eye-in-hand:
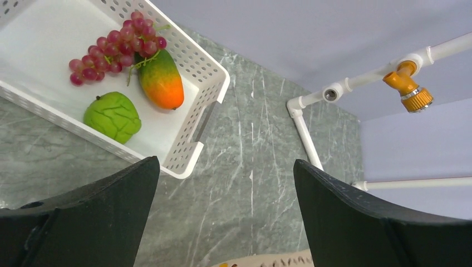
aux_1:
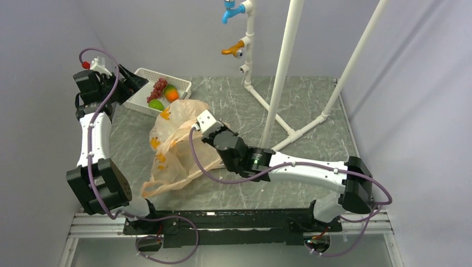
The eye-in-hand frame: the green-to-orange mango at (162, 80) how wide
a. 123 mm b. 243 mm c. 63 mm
c.
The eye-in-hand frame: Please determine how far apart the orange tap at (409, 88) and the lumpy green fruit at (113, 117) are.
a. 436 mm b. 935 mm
a.
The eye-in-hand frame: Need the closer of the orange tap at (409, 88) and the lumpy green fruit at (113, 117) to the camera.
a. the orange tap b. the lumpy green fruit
b.
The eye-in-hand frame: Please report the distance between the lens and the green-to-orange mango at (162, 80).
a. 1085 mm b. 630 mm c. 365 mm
c.
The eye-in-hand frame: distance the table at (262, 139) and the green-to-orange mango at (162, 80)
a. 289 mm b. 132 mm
a.
